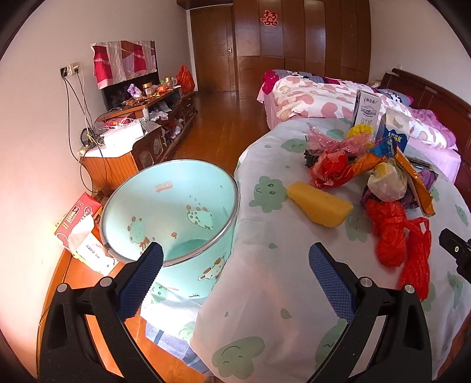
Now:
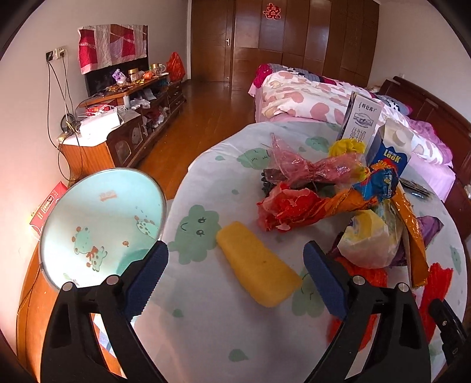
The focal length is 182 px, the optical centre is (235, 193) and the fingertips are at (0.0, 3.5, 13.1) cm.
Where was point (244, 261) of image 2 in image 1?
[313, 197]
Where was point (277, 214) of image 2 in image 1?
[324, 174]
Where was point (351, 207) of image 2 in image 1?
[369, 166]
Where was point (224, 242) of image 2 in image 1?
[296, 191]
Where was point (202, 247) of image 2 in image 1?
[277, 201]
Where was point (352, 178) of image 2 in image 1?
[366, 149]
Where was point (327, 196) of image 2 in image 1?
[352, 163]
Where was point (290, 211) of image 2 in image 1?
[334, 167]
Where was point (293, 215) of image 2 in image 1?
[335, 171]
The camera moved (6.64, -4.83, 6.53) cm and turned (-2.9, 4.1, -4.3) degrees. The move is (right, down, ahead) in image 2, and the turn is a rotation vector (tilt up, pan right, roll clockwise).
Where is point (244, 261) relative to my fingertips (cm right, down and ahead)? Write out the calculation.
In image 1: (313, 197)
Lens distortion: small
Without the rotation = (313, 197) rotated by (2.9, -4.1, 4.3) degrees = (298, 193)
Parallax in y = 193 - 261 = -68 px
Pixels from centre = 193 - 193 = 0 px
Depth = (focal length * move down - pixels from centre * move ahead) / parallax = (182 * (-4.83) - 0 * 6.53) / (-68) = (-879.06 - 0) / (-68) = -879.06 / (-68) = 12.9 cm
Right of the camera ≈ 0.6 cm
Down from the camera ≈ 5.0 cm
Offset = (right, down, depth) - fingertips = (0.6, 5.0, 12.9) - (0.0, 3.5, 13.1) = (0.6, 1.5, -0.2) cm
Would closing now pinch that exact spot? maybe
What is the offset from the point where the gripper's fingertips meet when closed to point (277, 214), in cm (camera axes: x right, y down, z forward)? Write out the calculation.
In image 1: (324, 174)
Lens distortion: too large to triangulate
Estimated depth ≈ 15.8 cm
Right of the camera = (x - centre x) * depth / focal length = (277 - 235) * 15.8 / 182 = 3.6 cm
Down from the camera = (y - centre y) * depth / focal length = (214 - 193) * 15.8 / 182 = 1.8 cm
Offset = (right, down, depth) - fingertips = (3.6, 1.8, 15.8) - (0.0, 3.5, 13.1) = (3.6, -1.7, 2.7) cm
Would closing now pinch that exact spot? no
